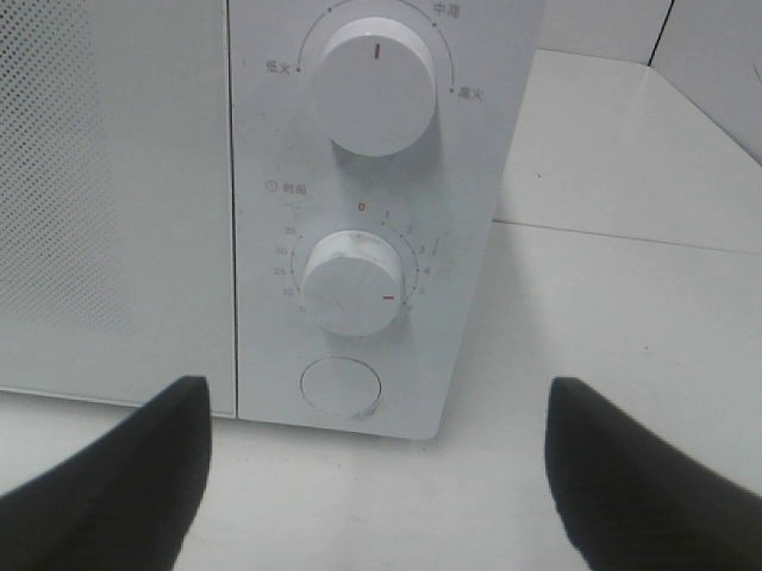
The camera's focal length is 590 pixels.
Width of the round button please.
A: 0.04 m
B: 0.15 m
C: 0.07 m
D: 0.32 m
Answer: A: 0.04 m
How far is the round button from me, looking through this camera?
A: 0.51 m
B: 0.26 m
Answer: B: 0.26 m
